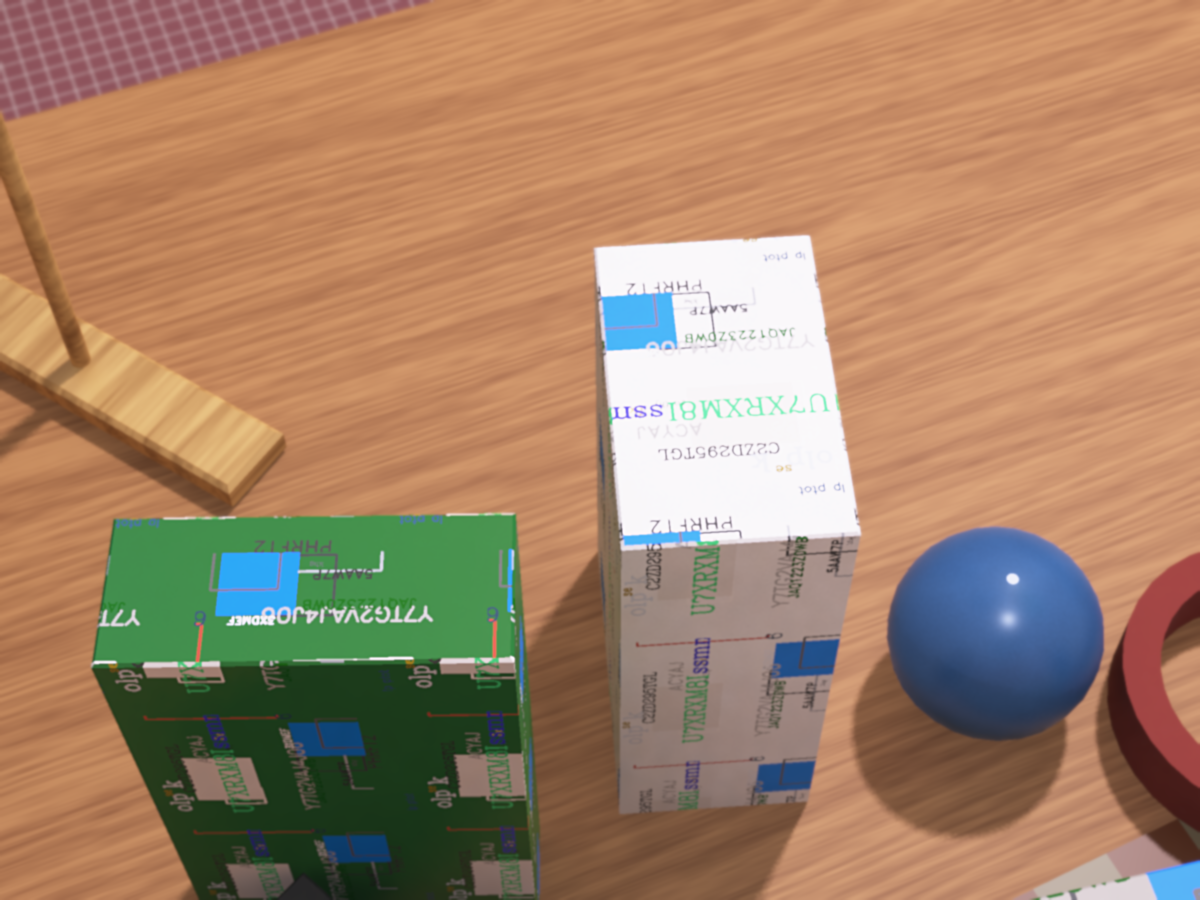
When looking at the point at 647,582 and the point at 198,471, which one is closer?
the point at 647,582

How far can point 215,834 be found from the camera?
516mm

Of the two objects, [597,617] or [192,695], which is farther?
[597,617]

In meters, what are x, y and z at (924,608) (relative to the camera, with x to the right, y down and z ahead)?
(0.098, 0.048, 0.593)

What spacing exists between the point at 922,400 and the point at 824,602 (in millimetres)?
209

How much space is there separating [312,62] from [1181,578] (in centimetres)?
40.3

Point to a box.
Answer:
[718, 519]

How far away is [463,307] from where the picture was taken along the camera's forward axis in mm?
730

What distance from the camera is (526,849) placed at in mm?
527

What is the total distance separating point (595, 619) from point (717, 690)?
0.11 meters

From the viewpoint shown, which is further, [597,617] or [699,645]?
[597,617]

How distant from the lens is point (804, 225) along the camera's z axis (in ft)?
2.46

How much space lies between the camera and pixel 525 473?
27.07 inches

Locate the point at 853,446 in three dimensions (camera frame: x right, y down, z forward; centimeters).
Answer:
(9.0, -0.1, 69.3)

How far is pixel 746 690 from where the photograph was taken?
1.805 ft

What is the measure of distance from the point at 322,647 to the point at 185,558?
0.135ft

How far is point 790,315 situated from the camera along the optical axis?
1.717 feet

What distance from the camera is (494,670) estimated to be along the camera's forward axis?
44.3cm
